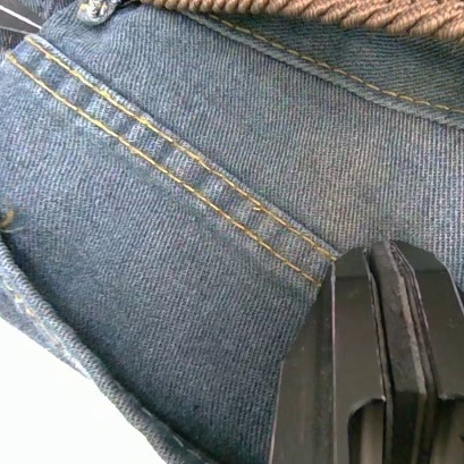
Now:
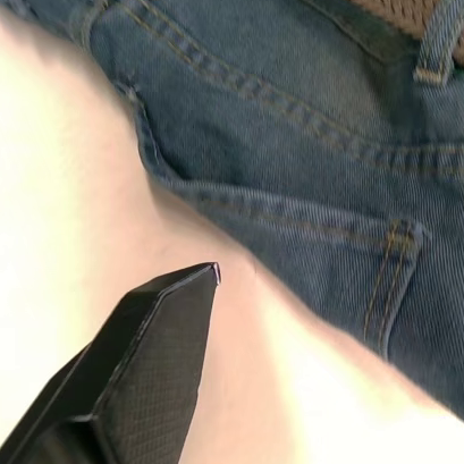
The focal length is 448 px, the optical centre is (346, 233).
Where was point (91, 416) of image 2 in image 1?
on the gripper
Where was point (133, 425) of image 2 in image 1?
on the gripper
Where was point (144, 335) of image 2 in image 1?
on the gripper
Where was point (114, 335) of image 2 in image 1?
on the gripper
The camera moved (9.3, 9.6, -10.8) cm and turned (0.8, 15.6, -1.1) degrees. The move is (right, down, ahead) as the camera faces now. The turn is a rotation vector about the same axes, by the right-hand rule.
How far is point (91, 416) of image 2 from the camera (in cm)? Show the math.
Match in image 1: it moves with the camera, so can't triangulate
Depth by eye ≈ 5.6 cm
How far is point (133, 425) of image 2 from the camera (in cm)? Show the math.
Match in image 1: it moves with the camera, so can't triangulate
Depth by eye ≈ 6.5 cm
